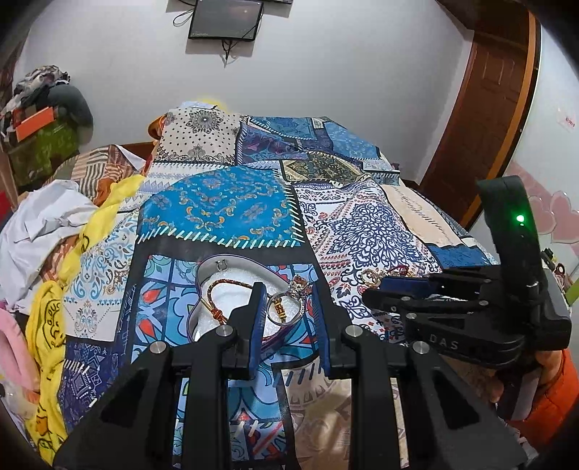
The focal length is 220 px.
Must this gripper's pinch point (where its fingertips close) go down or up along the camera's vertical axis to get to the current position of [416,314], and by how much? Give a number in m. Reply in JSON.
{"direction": "down", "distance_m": 0.018}

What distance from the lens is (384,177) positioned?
64.9 centimetres

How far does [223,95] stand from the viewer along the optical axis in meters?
1.18

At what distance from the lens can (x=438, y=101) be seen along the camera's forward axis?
1491 millimetres

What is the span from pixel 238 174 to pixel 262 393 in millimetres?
370

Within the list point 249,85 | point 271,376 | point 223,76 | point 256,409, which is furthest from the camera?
point 249,85

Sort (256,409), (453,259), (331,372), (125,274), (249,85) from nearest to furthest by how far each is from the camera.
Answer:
(331,372) < (256,409) < (125,274) < (453,259) < (249,85)

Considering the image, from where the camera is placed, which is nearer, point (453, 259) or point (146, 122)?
point (453, 259)

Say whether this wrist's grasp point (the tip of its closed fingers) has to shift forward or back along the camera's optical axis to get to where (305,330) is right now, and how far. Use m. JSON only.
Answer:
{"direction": "forward", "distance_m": 0.060}

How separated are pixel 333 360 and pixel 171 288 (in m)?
0.18

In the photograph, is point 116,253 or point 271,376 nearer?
point 271,376

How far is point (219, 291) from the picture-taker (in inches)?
7.18

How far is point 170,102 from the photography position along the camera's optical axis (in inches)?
42.89

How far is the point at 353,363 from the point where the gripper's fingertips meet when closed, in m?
0.07

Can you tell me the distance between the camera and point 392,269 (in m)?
0.23

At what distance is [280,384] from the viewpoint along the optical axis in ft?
0.47

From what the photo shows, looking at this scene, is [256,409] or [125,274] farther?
[125,274]

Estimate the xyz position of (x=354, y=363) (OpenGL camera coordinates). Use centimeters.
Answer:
(2.2, -4.4, -6.4)

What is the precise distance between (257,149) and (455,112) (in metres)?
2.09

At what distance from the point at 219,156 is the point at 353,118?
1.38m

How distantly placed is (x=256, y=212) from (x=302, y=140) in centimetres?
52.0

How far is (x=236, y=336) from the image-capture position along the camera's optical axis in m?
0.08

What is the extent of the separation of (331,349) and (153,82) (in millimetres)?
1577

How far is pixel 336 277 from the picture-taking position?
0.22 meters

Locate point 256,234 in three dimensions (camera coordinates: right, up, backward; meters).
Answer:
(-0.044, -0.002, -0.282)

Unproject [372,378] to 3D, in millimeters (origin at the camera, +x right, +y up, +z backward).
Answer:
(25, -44, -54)

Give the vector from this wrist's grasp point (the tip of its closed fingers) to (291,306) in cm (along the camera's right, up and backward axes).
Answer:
(0.1, -2.8, -5.5)
